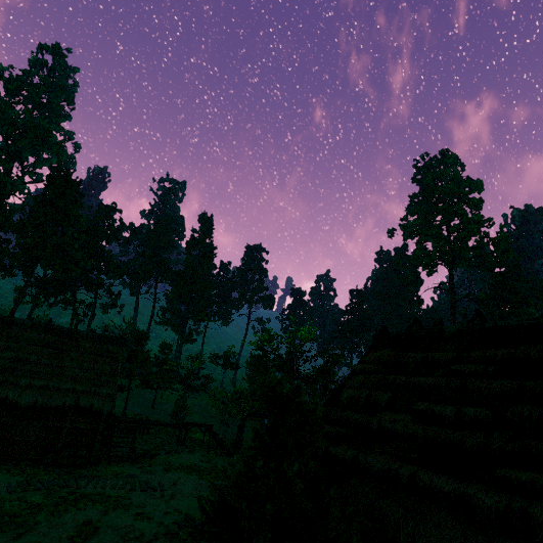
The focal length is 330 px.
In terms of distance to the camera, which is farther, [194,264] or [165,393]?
[194,264]

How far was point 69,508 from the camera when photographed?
1223cm

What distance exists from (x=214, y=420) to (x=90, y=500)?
35.5m

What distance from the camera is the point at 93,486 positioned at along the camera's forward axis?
49.6 feet

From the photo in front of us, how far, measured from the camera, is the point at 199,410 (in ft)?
153

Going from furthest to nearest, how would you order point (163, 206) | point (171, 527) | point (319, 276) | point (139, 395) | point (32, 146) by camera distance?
1. point (319, 276)
2. point (163, 206)
3. point (32, 146)
4. point (139, 395)
5. point (171, 527)

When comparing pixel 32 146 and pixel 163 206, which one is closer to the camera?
pixel 32 146

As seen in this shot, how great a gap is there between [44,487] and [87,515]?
370 cm

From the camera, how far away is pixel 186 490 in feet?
53.1

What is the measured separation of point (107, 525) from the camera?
38.0 ft

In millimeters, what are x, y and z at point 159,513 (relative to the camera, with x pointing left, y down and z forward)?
(4771, 10215, 13281)

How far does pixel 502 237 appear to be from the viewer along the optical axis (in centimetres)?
5825

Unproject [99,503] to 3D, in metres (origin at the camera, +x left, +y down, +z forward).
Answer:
(7.28, 9.80, 13.18)

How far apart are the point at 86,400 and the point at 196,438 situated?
42.7 ft

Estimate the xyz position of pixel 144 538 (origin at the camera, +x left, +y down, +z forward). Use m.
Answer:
(4.49, 9.40, 11.05)

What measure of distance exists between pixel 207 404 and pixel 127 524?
125ft

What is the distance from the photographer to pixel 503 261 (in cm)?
5523

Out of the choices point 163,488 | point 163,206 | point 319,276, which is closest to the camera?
point 163,488

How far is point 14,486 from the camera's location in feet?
44.6

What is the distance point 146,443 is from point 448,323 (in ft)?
228

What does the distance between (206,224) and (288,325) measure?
27748 mm

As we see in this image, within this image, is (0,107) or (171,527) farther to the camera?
(0,107)

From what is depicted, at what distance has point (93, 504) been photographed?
12.9 m
